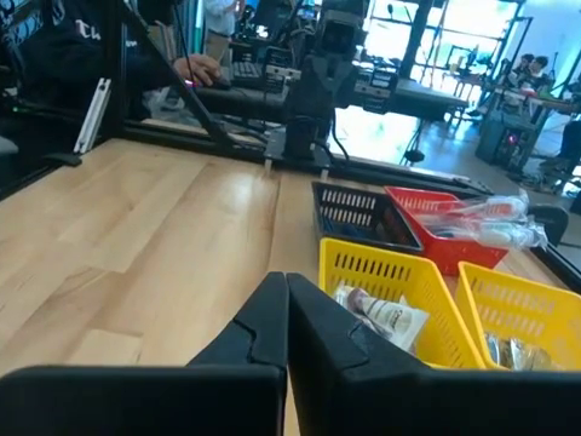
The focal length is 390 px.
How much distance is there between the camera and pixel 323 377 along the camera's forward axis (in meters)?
0.065

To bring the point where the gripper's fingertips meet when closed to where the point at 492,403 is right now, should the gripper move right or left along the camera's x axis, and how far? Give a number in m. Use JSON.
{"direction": "right", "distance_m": 0.018}

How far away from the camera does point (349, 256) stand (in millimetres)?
398

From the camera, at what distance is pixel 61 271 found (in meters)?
0.352

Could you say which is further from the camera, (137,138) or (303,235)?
(137,138)

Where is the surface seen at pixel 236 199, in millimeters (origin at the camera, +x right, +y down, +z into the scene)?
(-81, -28, 579)

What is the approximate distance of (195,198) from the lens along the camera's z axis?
0.556 m

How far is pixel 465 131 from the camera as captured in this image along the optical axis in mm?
4650

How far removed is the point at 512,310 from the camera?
1.341 ft

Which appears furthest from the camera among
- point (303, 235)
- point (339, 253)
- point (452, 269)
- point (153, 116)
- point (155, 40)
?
point (153, 116)

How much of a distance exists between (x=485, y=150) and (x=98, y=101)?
4.385 metres

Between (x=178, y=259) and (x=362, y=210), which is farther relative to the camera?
(x=362, y=210)

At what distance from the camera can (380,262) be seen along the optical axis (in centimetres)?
40.1

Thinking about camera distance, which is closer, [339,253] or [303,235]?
[339,253]

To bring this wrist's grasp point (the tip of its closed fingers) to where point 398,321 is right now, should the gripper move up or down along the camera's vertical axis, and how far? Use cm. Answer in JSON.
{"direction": "down", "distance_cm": 6.6}

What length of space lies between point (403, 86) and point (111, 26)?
0.747 meters

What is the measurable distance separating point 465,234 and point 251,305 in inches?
17.26

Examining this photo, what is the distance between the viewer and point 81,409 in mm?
33

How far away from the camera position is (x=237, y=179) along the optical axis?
651 mm

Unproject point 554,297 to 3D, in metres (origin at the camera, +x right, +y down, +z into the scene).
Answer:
(0.252, 0.076, 0.399)

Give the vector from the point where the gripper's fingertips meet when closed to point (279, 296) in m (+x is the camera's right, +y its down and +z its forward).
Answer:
(-0.003, -0.002, -0.022)

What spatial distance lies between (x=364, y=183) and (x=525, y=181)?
406.6 centimetres

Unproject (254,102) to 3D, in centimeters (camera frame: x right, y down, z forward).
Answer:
(-9.8, -31.1, 105.4)

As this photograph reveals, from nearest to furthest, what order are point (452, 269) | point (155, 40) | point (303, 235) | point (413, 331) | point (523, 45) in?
point (413, 331)
point (452, 269)
point (303, 235)
point (155, 40)
point (523, 45)

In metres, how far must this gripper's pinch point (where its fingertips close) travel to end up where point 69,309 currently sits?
0.281

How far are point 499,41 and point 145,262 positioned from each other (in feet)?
14.125

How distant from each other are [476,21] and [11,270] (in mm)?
4290
